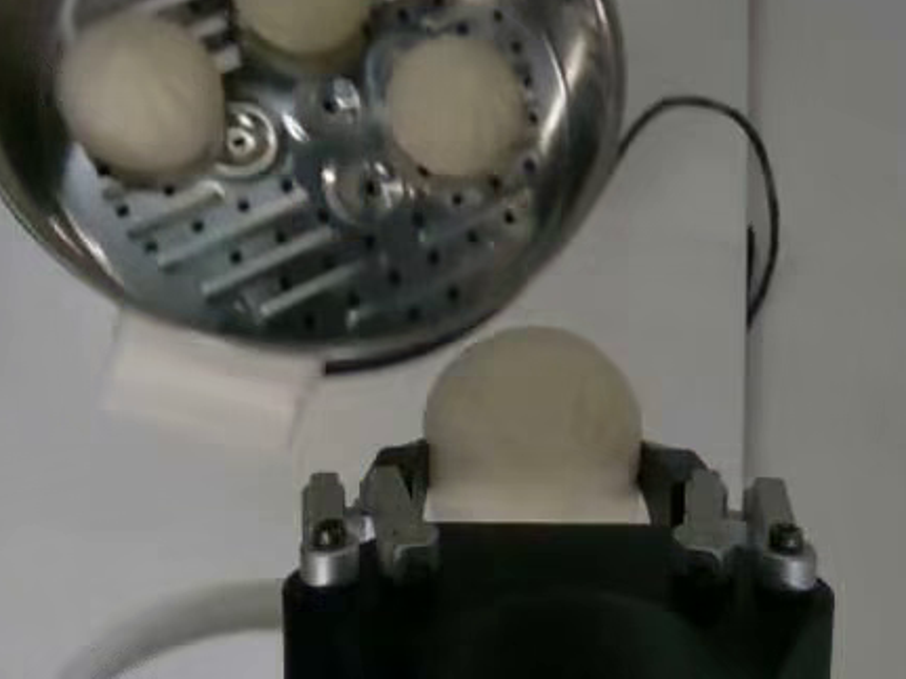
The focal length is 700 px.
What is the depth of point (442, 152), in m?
0.372
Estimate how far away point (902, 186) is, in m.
0.604
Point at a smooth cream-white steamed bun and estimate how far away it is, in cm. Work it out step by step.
Position in the image: (137, 80)
Edge pixels: (111, 17), (170, 172)
Apparent span = √((170 − 111)² + (172 − 17)²) = 166 px
Actual span ≈ 7.5 cm
Distance from the camera = focal length × actual span / apparent span = 700 × 7.5 / 166 = 31.6 cm
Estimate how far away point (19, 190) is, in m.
0.279
